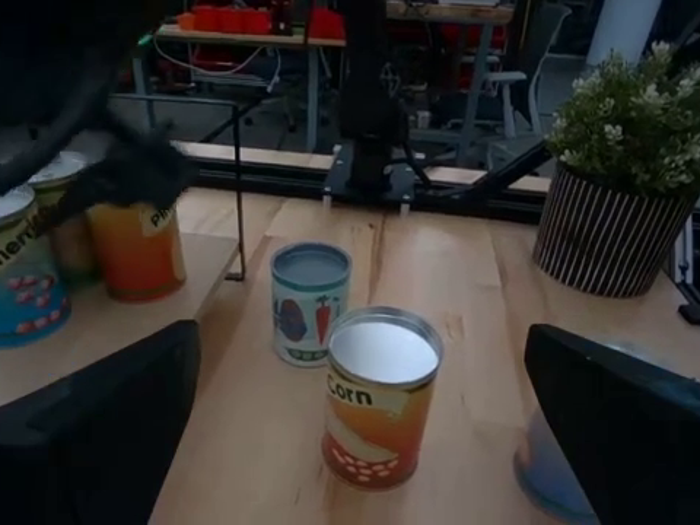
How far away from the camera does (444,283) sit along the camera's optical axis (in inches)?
20.50

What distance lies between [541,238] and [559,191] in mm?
62

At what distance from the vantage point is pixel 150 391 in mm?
79

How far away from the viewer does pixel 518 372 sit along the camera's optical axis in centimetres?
41.2

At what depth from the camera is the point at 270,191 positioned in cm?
69.3

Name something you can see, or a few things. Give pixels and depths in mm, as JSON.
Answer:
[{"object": "orange can", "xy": [136, 241], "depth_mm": 351}, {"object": "corn can", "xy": [379, 394], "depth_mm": 264}]

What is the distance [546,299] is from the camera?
510mm

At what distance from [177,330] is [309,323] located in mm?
276

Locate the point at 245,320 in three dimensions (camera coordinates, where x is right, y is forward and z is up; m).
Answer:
(-0.099, 0.442, -0.054)

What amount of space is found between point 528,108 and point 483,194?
293.6 centimetres

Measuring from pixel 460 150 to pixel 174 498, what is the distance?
290.6 cm

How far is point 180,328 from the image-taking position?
0.321ft

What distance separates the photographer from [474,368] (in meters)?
0.411

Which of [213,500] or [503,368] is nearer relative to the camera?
[213,500]

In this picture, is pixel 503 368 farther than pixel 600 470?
Yes

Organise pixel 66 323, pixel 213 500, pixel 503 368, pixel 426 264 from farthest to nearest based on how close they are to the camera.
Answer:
1. pixel 426 264
2. pixel 503 368
3. pixel 66 323
4. pixel 213 500

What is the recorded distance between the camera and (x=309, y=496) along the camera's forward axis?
0.299 m

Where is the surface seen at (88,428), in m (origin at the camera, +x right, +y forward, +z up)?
(-0.035, 0.062, -0.022)
